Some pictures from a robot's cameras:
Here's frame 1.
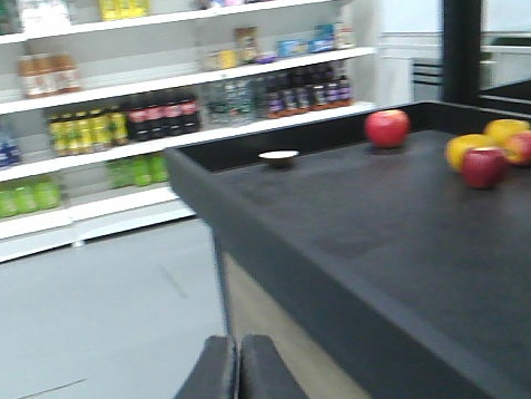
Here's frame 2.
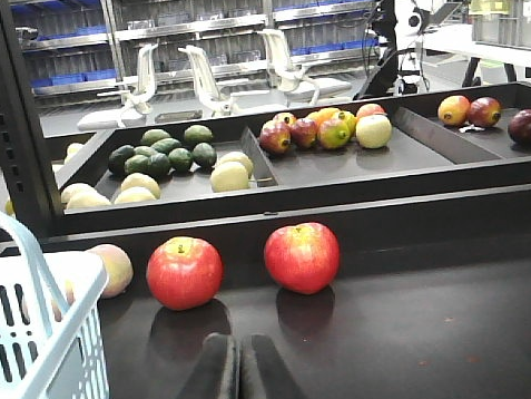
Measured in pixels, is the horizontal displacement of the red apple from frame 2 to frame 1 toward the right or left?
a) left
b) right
b
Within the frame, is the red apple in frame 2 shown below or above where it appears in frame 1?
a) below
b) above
a
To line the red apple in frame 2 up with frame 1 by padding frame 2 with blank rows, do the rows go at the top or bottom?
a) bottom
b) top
a
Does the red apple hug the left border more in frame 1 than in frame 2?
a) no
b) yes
a
